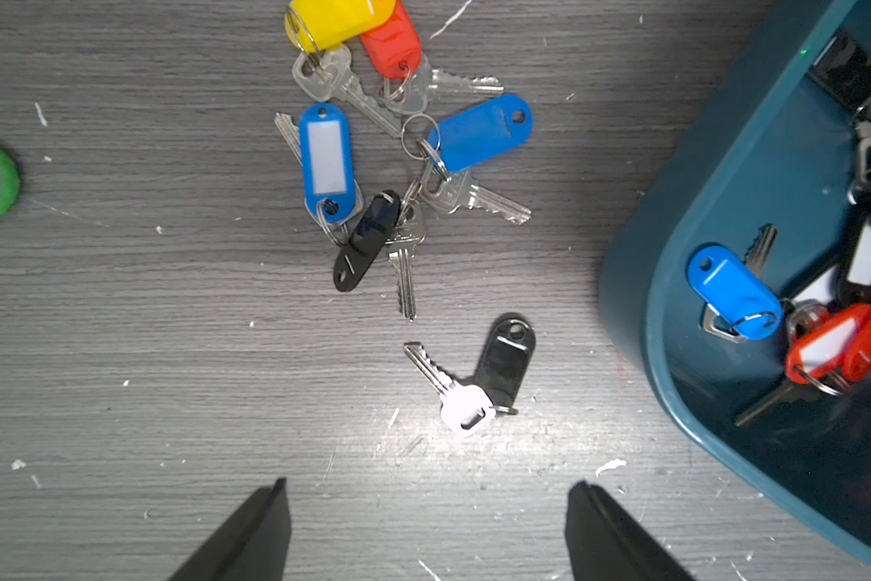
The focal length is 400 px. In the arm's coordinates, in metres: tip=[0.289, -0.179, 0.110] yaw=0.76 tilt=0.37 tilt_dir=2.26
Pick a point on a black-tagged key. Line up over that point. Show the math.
Black-tagged key: pixel (372, 233)
Where the gripper would land: (412, 377)
Offset right in the picture ≈ -0.017 m
Offset up in the picture ≈ 0.065 m
Picture right, in the arm's axes = (cos(yaw), sin(yaw)) = (cos(0.76), sin(0.76)) = (0.725, 0.689)
Picture up, in the arm's axes = (-sin(yaw), cos(yaw)) = (-0.689, 0.725)
Move = offset right · picture right + offset up · picture up = -0.017 · (0.725, 0.689) + 0.065 · (-0.689, 0.725) = (-0.057, 0.035) m
New position = tip + move = (0.289, -0.179) + (-0.057, 0.035) = (0.232, -0.144) m
Length of the move = √((-0.057)² + 0.035²) = 0.067 m
Lined up before the move (within 0.02 m)? 0.067 ≥ 0.02, so no
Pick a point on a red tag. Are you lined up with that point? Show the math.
Red tag: pixel (392, 43)
Where the gripper would land: (412, 377)
Offset right in the picture ≈ -0.008 m
Offset up in the picture ≈ 0.140 m
Picture right, in the arm's axes = (cos(yaw), sin(yaw)) = (cos(0.76), sin(0.76)) = (0.725, 0.689)
Picture up, in the arm's axes = (-sin(yaw), cos(yaw)) = (-0.689, 0.725)
Move = offset right · picture right + offset up · picture up = -0.008 · (0.725, 0.689) + 0.140 · (-0.689, 0.725) = (-0.102, 0.096) m
New position = tip + move = (0.289, -0.179) + (-0.102, 0.096) = (0.187, -0.083) m
Length of the move = √((-0.102)² + 0.096²) = 0.140 m
Lined up (within 0.02 m)? 0.140 ≥ 0.02, so no
